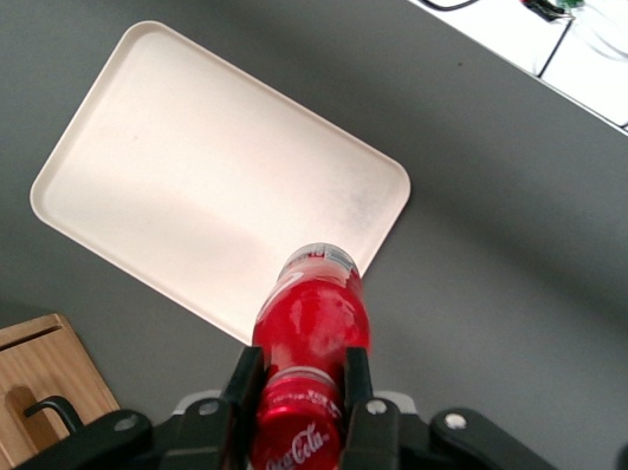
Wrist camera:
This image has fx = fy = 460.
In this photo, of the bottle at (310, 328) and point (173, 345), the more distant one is point (173, 345).
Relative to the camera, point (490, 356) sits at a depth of 0.532 m.
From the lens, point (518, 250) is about 0.528 m away.
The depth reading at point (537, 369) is 0.532 m.
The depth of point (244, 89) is 0.527 m.
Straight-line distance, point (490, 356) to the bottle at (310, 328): 0.440 m.
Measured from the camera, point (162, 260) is 0.535 m away.
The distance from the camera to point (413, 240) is 0.530 m.
